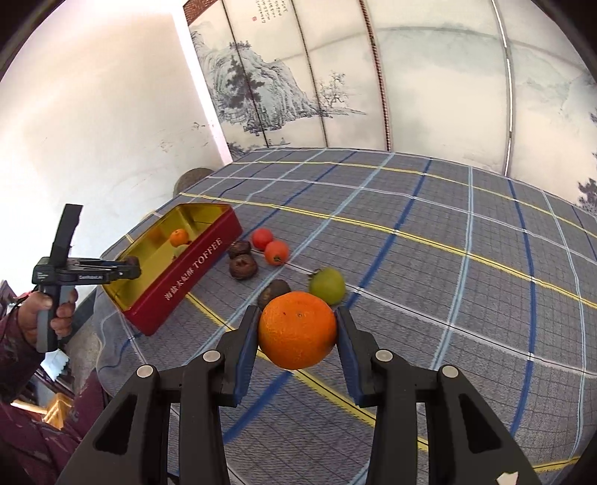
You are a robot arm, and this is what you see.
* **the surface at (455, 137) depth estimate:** 23.7 inches
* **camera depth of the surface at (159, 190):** 61.0 inches
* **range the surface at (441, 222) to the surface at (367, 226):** 4.5 inches
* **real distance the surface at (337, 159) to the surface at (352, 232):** 12.6 inches
